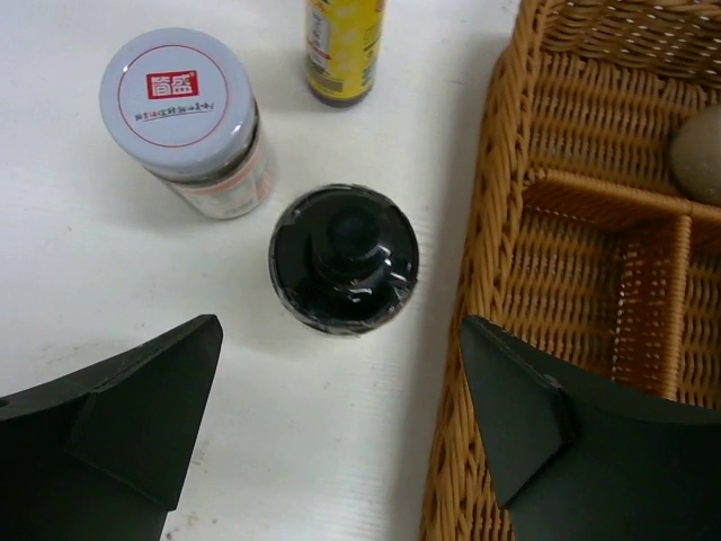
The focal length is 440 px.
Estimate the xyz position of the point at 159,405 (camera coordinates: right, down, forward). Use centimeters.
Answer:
(-4.5, 3.0, 10.2)

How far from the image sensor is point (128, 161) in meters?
0.270

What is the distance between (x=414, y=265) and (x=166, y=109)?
12.0 cm

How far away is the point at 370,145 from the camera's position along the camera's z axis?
0.926ft

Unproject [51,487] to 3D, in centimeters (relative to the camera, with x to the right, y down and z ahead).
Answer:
(-4.6, 3.2, 6.6)

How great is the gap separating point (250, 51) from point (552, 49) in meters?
0.196

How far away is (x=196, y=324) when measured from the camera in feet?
0.431

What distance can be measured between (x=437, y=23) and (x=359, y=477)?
0.978 feet

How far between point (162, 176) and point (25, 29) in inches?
7.25

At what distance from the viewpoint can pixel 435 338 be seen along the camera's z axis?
0.273 m

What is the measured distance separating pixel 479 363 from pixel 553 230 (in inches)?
7.30

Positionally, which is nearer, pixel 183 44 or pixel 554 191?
pixel 183 44

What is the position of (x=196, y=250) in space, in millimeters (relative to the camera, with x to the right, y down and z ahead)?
(-95, -16, 268)

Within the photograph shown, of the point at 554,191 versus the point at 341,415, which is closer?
the point at 554,191

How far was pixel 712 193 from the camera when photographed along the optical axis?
0.269 m

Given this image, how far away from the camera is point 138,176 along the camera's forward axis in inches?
10.62

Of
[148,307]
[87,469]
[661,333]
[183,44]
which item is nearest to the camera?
[87,469]

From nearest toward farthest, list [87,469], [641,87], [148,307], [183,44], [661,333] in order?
1. [87,469]
2. [183,44]
3. [661,333]
4. [148,307]
5. [641,87]

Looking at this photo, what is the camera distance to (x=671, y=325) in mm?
223

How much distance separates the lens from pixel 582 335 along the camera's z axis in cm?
27.3

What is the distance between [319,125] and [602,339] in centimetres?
22.3

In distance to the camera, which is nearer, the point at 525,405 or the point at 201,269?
the point at 525,405

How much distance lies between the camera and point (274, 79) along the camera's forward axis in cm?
28.2
